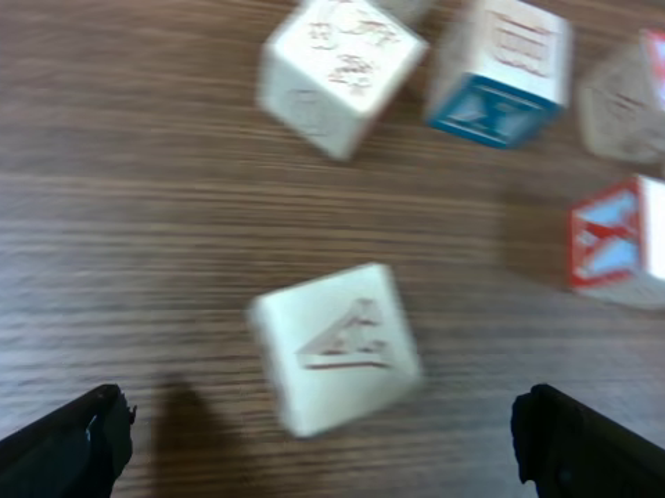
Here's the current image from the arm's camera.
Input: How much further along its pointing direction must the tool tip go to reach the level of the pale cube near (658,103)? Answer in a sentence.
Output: Counting only the direction the gripper points, the pale cube near (658,103) is ahead of the jaw tips by 3.0 inches.
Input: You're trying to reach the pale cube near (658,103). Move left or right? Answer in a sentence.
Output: To reach the pale cube near (658,103), the hand has to go right.
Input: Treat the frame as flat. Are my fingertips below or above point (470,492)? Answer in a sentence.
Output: The fingertips appear above point (470,492) in the frame.
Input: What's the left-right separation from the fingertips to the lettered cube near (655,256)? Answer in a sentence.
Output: The lateral offset of the lettered cube near (655,256) from the gripper fingertips is 3.6 inches to the right.
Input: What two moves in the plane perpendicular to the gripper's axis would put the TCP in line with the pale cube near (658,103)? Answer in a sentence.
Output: To center the pale cube near (658,103) on the tool axis, the gripper moves 4.1 inches to the right and 2.0 inches up.
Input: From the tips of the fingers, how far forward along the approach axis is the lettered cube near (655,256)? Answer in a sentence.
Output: Moving straight along its axis, the tool tip reaches the level of the lettered cube near (655,256) after 1.6 inches.
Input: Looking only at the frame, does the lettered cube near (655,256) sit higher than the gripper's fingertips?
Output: Yes.
